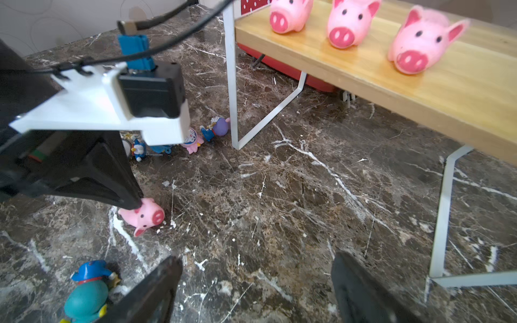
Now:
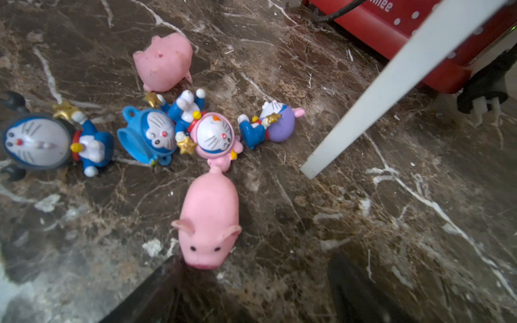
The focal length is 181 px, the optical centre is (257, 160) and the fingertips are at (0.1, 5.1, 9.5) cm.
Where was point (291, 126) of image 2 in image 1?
[226, 126]
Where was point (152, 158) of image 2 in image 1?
[162, 151]
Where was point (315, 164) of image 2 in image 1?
[241, 143]
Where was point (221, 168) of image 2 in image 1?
[193, 150]
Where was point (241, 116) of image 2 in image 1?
[200, 126]
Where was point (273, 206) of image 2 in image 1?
[219, 163]
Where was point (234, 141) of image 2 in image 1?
[198, 138]
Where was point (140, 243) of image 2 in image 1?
[161, 183]
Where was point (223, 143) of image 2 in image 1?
[191, 138]
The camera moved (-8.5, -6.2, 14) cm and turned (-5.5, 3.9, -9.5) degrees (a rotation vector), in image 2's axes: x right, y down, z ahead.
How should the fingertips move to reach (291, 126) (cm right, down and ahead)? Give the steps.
In image 1: (226, 126)
Lens distortion: small
Without the rotation = (226, 126) rotated by (5.5, -3.9, 9.5) degrees = (220, 101)
Parallax in x = 220 - 291 = -71 px
Pixels from centre = 220 - 257 = -37 px
Depth = (focal length × move right - pixels from centre × move ahead) / parallax = (181 × (-8.5) - (-37) × 14) / (-71) = (-1538.5 - (-518)) / (-71) = -1020.5 / (-71) = 14.4 cm
Right of the camera ≈ 2.7 cm
Down from the camera ≈ -2.5 cm
From the fingertips = (right, down, depth) - fingertips = (2.7, -2.5, 14.4) - (0.1, 5.1, 9.5) = (2.6, -7.6, 4.9) cm
Between the fingers? no
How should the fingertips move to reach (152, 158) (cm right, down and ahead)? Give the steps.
In image 1: (162, 151)
Lens distortion: small
Without the rotation = (162, 151) rotated by (5.5, -3.9, 9.5) degrees = (149, 115)
Parallax in y = 115 - 158 = -43 px
Pixels from centre = 115 - 160 = -45 px
Depth = (focal length × move down - pixels from centre × move ahead) / parallax = (181 × (-6.2) - (-45) × 14) / (-43) = (-1122.2 - (-630)) / (-43) = -492.2 / (-43) = 11.4 cm
Right of the camera = (x - centre x) × depth / focal length = (152 - 257) × 11.4 / 181 = -6.6 cm
Down from the camera = (y - centre y) × depth / focal length = (158 - 160) × 11.4 / 181 = -0.1 cm
From the fingertips = (right, down, depth) - fingertips = (-6.6, -0.1, 11.4) - (0.1, 5.1, 9.5) = (-6.7, -5.2, 1.9) cm
Between the fingers? no
